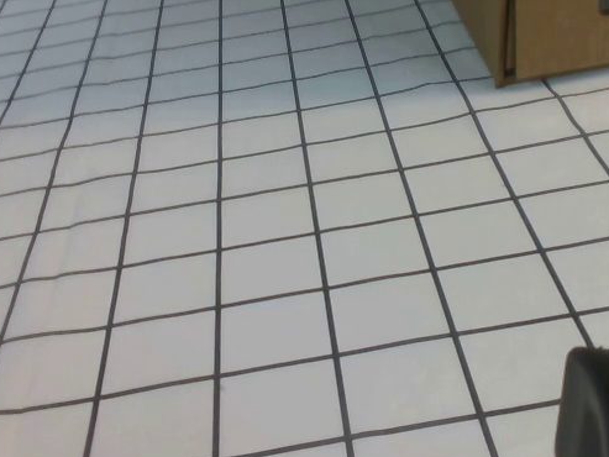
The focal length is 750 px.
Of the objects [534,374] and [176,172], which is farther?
[176,172]

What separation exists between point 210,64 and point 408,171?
0.166m

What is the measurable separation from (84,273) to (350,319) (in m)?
0.113

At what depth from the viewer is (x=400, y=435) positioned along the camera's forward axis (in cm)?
22.2

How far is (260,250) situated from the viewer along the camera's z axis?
302 millimetres

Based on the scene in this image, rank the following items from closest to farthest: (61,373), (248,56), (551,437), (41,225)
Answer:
(551,437) < (61,373) < (41,225) < (248,56)

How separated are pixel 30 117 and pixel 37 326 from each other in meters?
0.172

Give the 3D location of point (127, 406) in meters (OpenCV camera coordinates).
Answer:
(-0.058, 0.059, 0.250)

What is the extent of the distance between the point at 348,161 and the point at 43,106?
0.190m

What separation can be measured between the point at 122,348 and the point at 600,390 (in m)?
0.204

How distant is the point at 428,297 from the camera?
266 millimetres

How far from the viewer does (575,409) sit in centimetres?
10.7

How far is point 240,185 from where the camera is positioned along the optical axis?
1.112ft

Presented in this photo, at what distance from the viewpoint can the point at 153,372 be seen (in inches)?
10.22

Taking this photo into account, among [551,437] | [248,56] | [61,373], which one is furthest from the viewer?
[248,56]

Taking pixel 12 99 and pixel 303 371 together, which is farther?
pixel 12 99

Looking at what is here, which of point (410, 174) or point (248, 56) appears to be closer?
point (410, 174)

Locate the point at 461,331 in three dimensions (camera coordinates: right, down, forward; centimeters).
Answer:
(5.3, 3.5, 25.1)

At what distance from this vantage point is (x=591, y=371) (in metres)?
0.102

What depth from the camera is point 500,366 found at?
0.237 m

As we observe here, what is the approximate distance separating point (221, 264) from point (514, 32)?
0.568ft

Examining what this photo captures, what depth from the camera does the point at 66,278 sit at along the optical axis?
30.7 centimetres

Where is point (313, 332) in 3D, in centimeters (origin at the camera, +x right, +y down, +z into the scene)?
(0.3, 3.7, 26.2)
